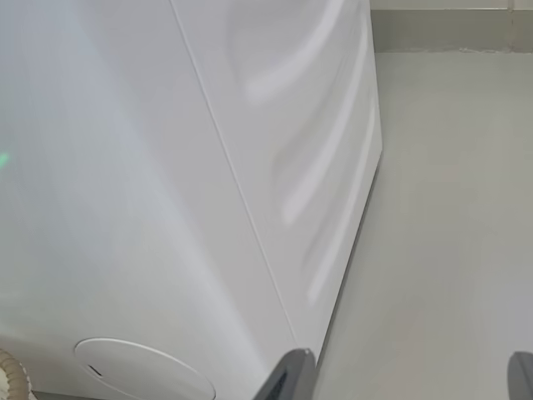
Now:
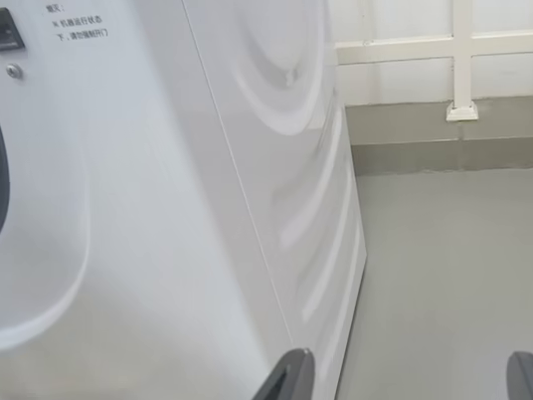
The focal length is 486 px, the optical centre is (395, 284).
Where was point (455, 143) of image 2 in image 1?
[503, 14]
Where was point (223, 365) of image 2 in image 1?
[159, 277]
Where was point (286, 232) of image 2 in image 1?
[260, 85]
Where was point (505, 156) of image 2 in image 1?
out of view
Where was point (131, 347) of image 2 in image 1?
[26, 243]
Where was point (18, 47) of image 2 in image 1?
out of view
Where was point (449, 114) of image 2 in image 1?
out of view
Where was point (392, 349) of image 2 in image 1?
[405, 266]
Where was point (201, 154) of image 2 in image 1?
out of view
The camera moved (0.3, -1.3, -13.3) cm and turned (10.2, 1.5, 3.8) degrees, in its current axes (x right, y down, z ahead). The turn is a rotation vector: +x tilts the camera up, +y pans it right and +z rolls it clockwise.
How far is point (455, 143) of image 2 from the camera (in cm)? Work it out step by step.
Match in image 1: (503, 14)
Lens distortion: small
Without the rotation = (503, 14) rotated by (-10.2, -1.5, -3.8) degrees = (468, 114)
Parallax in y = 114 - 143 = -29 px
Pixels from centre = 114 - 284 = -170 px
Depth = (focal length * move down - pixels from centre * move ahead) / parallax = (486 * (-1.3) - (-170) * (-13.3)) / (-29) = (-631.8 - 2261) / (-29) = -2892.8 / (-29) = 99.8 cm
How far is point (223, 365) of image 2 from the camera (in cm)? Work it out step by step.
Match in image 1: (159, 277)
Lens distortion: small
Without the rotation = (159, 277) rotated by (-10.2, -1.5, -3.8) degrees = (142, 381)
Parallax in x = 142 - 223 = -81 px
Pixels from centre = 142 - 395 = -253 px
Depth = (focal length * move right - pixels from centre * move ahead) / parallax = (486 * 0.3 - (-253) * (-13.3)) / (-81) = (145.8 - 3364.9) / (-81) = -3219.1 / (-81) = 39.7 cm
